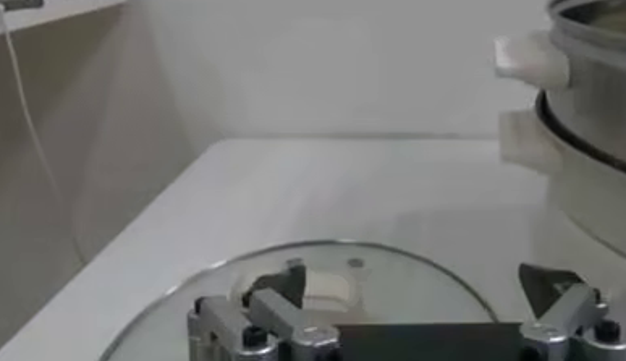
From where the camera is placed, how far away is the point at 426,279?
0.438 meters

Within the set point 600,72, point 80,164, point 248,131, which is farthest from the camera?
point 80,164

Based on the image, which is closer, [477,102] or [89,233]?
[477,102]

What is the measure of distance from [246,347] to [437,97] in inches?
22.56

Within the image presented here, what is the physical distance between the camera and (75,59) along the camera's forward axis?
0.782m

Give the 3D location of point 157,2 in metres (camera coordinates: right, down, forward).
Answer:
(-0.202, -0.234, 0.718)

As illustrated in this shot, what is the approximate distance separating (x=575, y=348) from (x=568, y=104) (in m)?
0.206

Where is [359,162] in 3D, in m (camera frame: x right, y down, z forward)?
(0.059, -0.022, 0.657)

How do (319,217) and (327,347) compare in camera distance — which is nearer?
(327,347)

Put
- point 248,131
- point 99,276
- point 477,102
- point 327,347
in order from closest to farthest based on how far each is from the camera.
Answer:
point 327,347
point 99,276
point 477,102
point 248,131

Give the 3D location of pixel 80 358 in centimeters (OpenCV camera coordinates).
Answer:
(-16.6, 12.7, 41.6)

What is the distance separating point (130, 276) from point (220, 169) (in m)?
0.212

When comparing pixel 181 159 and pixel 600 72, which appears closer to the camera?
pixel 600 72

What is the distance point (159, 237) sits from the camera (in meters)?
0.556

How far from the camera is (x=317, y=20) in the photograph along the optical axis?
26.62 inches

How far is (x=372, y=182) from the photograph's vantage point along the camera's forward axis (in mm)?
609

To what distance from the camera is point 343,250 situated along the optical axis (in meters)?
0.485

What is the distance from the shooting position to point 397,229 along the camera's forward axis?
0.516m

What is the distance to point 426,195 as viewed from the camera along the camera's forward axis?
1.866ft

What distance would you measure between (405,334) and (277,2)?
584mm

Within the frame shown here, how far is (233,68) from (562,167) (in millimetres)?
507

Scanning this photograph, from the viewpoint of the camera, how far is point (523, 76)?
0.315 m

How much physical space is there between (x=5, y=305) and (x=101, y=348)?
72.2 cm
